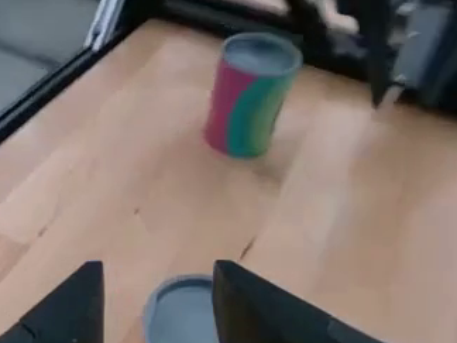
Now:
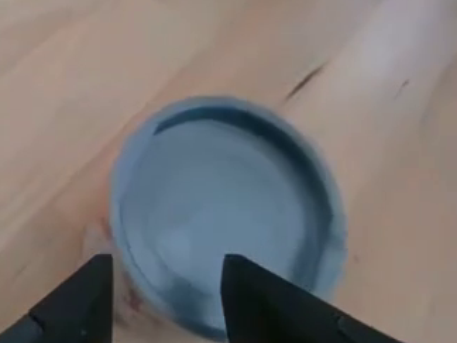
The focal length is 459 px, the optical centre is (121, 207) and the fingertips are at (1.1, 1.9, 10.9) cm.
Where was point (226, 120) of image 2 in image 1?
[199, 285]
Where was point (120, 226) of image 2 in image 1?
out of view
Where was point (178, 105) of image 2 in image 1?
[168, 281]
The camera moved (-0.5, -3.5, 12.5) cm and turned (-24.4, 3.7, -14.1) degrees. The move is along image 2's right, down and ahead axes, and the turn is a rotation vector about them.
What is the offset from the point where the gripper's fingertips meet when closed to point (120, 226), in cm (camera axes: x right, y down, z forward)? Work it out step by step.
Same point in image 1: out of view, so can't triangulate
Depth: about 10.9 cm
Right of the camera = (x - centre x) * depth / focal length = (120 - 121) * 10.9 / 459 = 0.0 cm
Down from the camera = (y - centre y) * depth / focal length = (226 - 207) * 10.9 / 459 = 0.5 cm
From the fingertips = (right, down, depth) - fingertips = (0.0, 0.5, 10.9) - (1.1, 1.9, 10.9) = (-1.1, -1.4, 0.0) cm
Would closing now pinch that exact spot? maybe
